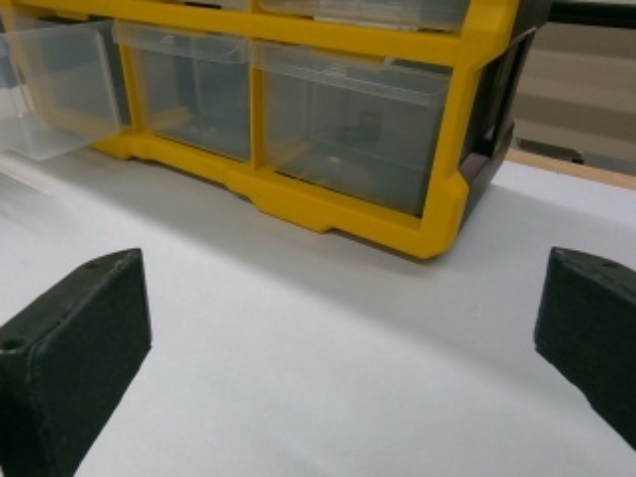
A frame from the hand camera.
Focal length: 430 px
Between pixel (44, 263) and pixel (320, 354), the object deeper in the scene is pixel (44, 263).
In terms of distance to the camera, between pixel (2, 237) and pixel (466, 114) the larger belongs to pixel (2, 237).
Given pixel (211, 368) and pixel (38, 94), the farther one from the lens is pixel (38, 94).
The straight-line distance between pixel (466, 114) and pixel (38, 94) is 262 millimetres.
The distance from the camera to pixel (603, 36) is 1116 millimetres.
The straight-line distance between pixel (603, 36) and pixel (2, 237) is 1361 millimetres.
